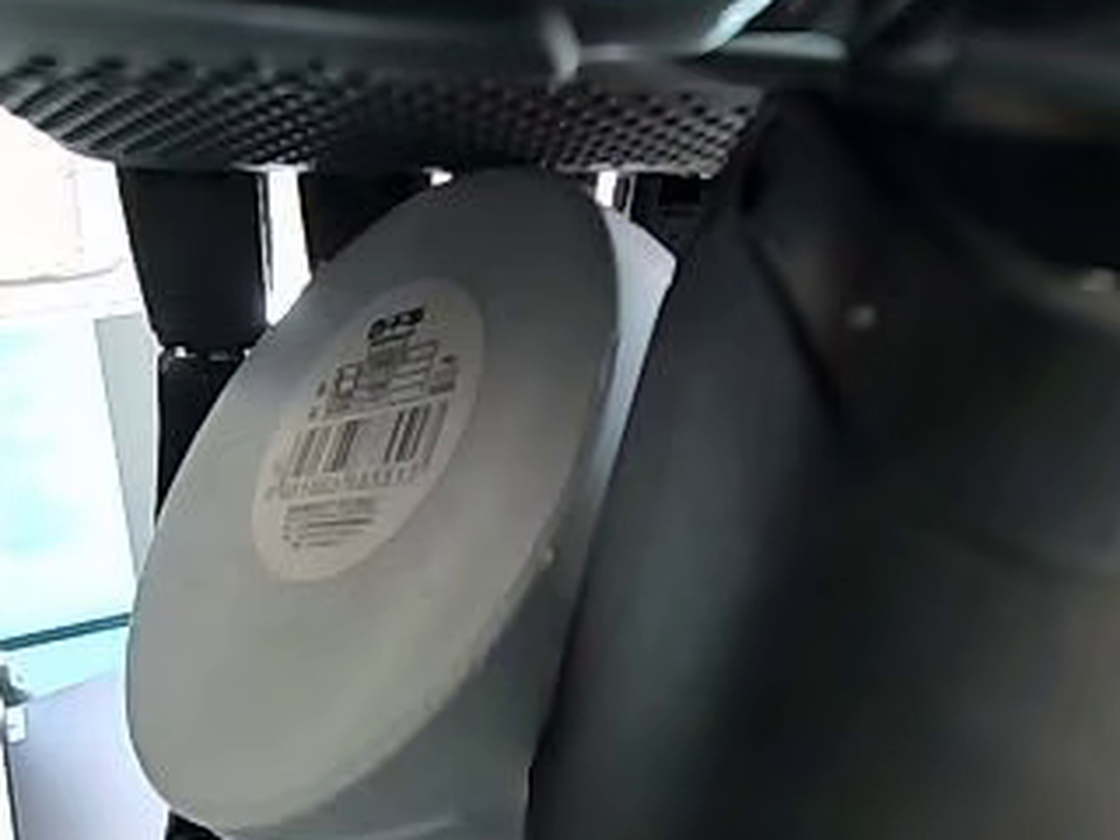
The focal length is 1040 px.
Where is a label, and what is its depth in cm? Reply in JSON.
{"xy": [365, 446], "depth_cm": 10.1}
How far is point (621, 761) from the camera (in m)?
0.063
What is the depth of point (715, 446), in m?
0.059
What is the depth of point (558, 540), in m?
0.074
